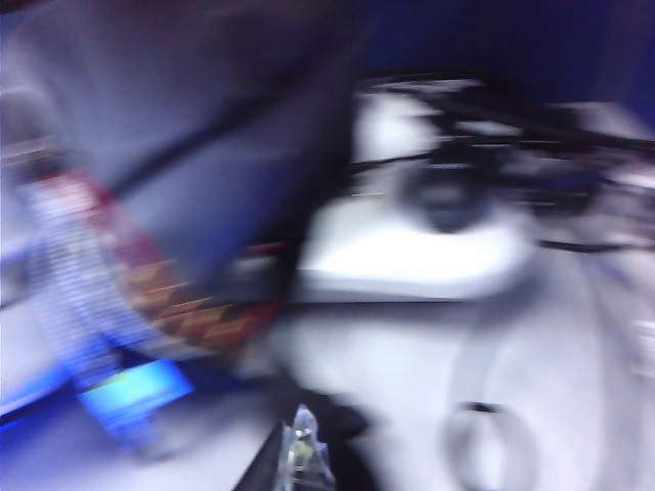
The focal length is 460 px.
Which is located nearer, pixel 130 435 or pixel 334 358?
pixel 130 435

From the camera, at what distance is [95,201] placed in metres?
0.223

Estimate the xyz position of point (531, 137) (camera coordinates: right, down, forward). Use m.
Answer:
(0.151, -0.081, 0.356)

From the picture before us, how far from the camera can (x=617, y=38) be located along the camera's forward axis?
0.533 meters

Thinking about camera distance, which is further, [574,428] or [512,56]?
[512,56]

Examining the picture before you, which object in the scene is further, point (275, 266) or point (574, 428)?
point (275, 266)

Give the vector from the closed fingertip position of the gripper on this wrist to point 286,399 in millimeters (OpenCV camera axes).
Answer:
(-18, 51, 169)

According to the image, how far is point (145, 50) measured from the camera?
0.259m

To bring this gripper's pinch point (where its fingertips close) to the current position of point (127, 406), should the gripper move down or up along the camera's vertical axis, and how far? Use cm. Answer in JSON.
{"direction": "down", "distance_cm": 3.8}

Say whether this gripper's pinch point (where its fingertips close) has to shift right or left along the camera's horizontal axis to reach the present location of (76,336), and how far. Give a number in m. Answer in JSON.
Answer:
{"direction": "left", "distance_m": 0.104}

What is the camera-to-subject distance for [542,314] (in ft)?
1.019

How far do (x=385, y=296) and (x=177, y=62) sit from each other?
18.0 centimetres

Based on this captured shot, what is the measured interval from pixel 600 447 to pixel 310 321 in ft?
0.598

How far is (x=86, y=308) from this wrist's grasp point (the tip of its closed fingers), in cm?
15.1

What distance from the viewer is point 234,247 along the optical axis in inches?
9.93

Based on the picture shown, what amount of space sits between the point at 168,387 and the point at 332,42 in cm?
20.7

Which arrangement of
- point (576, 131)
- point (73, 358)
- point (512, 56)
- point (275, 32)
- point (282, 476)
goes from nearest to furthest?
1. point (282, 476)
2. point (73, 358)
3. point (275, 32)
4. point (576, 131)
5. point (512, 56)

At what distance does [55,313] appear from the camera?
21.2 cm

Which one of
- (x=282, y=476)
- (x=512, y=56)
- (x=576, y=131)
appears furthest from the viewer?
(x=512, y=56)

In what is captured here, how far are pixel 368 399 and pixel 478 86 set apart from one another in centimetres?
46.3

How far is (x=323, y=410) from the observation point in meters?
0.255

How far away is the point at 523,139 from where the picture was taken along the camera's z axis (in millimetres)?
355

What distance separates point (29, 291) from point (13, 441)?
0.106 meters

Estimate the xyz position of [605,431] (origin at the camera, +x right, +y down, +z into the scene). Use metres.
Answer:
(0.138, 0.095, 0.237)

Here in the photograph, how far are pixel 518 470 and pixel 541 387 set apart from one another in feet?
0.183

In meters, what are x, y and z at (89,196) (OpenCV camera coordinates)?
(-0.116, -0.022, 0.222)

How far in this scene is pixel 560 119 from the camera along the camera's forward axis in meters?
0.373
